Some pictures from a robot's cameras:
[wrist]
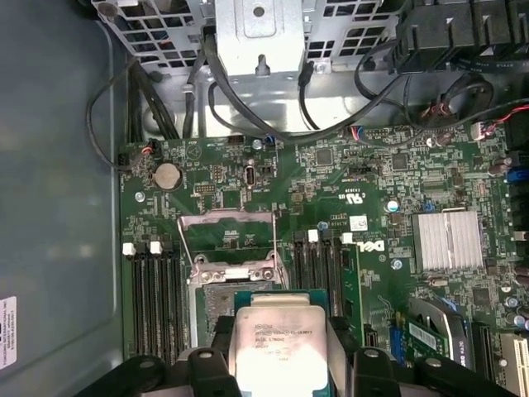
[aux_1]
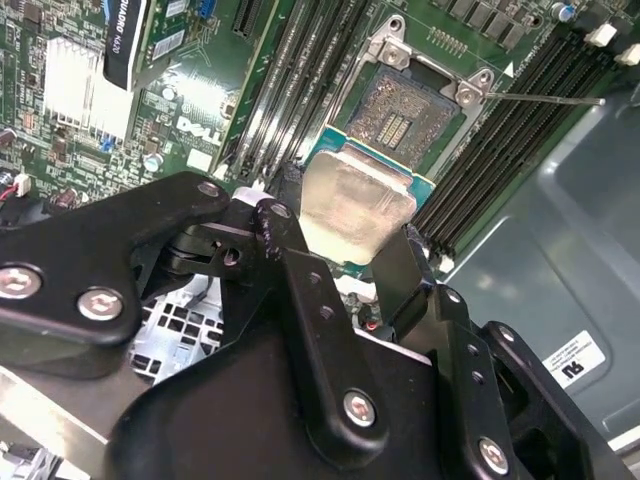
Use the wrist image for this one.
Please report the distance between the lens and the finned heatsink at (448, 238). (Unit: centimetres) ~23.7 cm
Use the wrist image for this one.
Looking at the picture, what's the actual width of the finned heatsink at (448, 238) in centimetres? ~4.5 cm
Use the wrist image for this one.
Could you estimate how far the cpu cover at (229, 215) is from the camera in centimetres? ~25.4 cm
